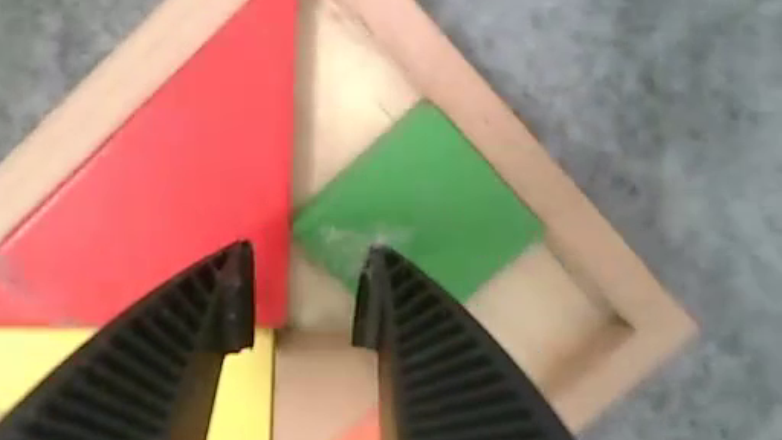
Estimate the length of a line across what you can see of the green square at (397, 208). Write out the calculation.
Actual size ≈ 3.6 cm
Endpoints: (355, 161), (472, 292)
Size in pixels = √((472 - 355)² + (292 - 161)²) = 176 px
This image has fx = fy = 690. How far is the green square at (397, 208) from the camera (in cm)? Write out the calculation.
Depth = focal length · actual size / size in pixels = 690 · 3.6 / 176 = 14.1 cm
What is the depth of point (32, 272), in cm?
13.1
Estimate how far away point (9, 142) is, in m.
0.134
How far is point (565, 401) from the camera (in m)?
0.146
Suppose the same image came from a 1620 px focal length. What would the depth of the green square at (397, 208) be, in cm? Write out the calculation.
Depth = focal length · actual size / size in pixels = 1620 · 3.6 / 176 = 33.1 cm
